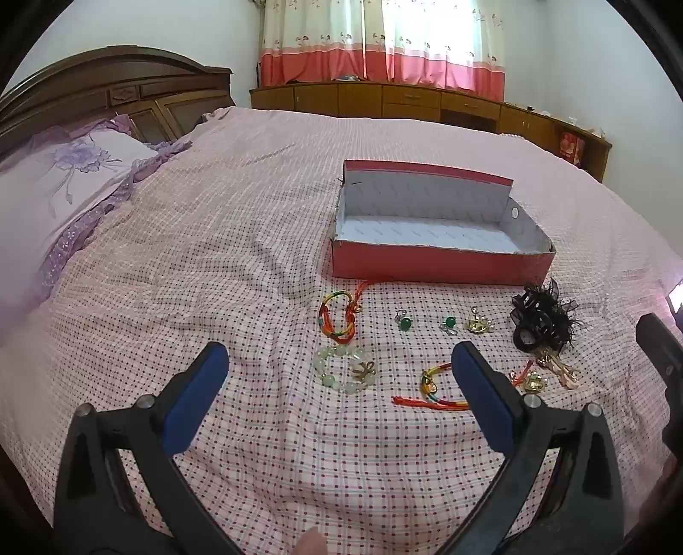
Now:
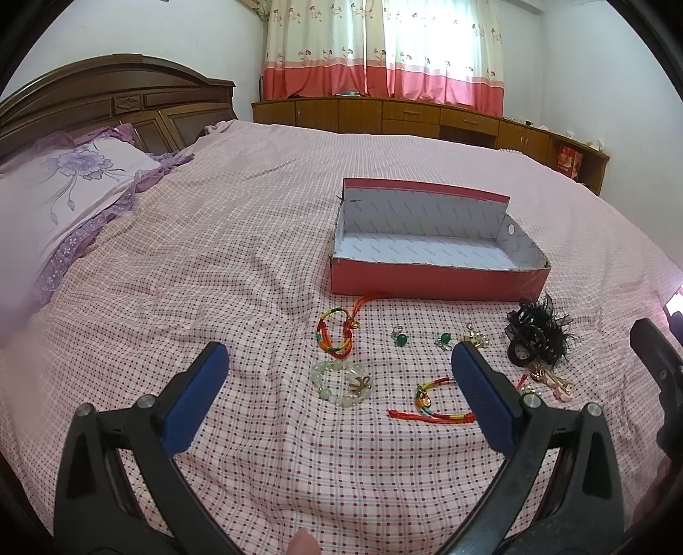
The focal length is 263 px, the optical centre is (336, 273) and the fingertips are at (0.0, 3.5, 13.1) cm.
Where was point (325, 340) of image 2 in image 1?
[327, 324]
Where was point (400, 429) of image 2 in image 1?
[405, 416]
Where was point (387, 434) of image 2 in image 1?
[392, 422]
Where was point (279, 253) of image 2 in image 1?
[280, 237]
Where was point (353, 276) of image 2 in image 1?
[355, 258]
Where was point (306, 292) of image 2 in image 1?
[308, 276]
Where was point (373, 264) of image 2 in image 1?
[376, 247]
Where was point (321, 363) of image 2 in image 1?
[324, 349]
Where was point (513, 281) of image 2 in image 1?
[518, 264]
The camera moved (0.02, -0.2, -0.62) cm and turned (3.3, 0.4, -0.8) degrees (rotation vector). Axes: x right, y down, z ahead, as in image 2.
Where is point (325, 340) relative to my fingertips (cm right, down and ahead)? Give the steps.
Same point in image 1: (327, 324)
Lens distortion: small
Corrected for the turn = (327, 324) rotated by (-3.3, -0.4, 0.8) degrees = (324, 340)
Parallax in x = 324 − 325 = -1 px, too small to triangulate
Depth ≈ 23.0 cm
Right of the camera = (x − centre x) × depth / focal length = (325 − 336) × 23.0 / 263 = -1.0 cm
Down from the camera = (y − centre y) × depth / focal length = (340 − 273) × 23.0 / 263 = 5.9 cm
From the fingertips = (right, down, depth) − fingertips = (-1.0, 5.9, 23.0) − (0.0, 3.5, 13.1) = (-1.0, 2.4, 9.9) cm
Between the fingers? no
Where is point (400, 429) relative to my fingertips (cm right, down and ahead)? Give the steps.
Same point in image 1: (405, 416)
Lens distortion: too large to triangulate
Depth ≈ 14.9 cm
Right of the camera ≈ 4.2 cm
Down from the camera ≈ 10.4 cm
From the fingertips = (right, down, depth) − fingertips = (4.2, 10.4, 14.9) − (0.0, 3.5, 13.1) = (4.2, 6.9, 1.8) cm
Between the fingers? no
